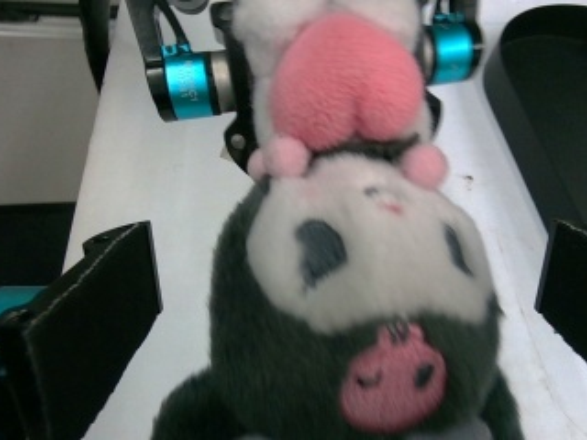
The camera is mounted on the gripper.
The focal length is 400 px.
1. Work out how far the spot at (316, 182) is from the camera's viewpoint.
63mm
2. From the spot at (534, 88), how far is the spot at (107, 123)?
333mm
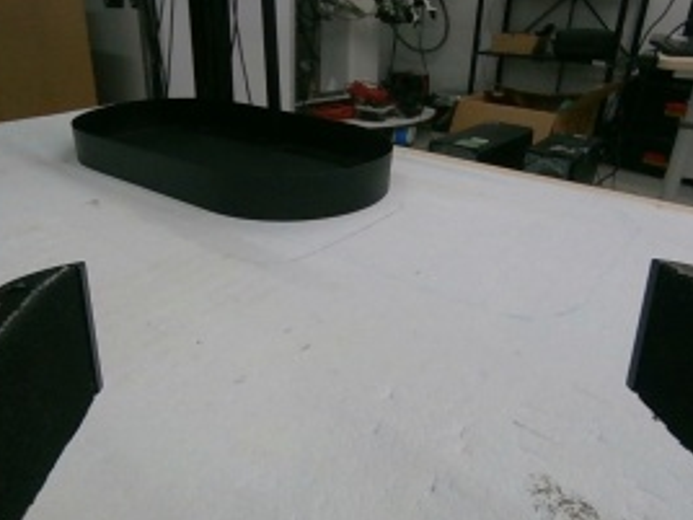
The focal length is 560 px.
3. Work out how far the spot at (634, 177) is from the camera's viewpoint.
2576mm
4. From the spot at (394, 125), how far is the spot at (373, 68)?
425mm
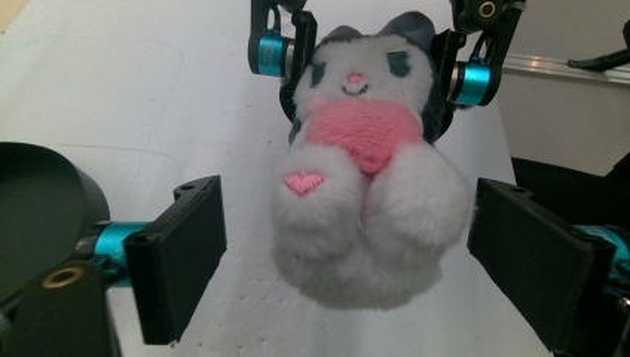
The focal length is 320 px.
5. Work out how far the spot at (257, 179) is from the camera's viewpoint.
255mm
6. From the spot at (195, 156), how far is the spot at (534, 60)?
1268mm
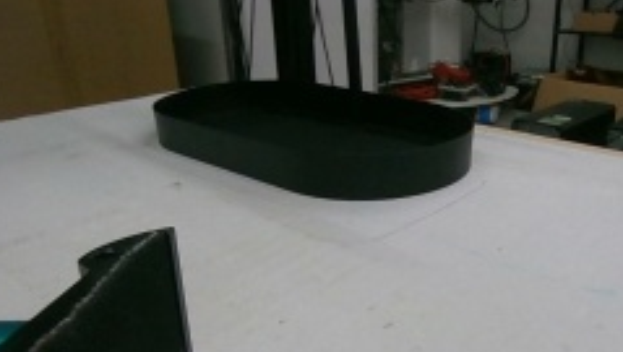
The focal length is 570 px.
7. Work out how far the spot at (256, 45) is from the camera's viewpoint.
1582mm
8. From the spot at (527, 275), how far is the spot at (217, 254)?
156mm
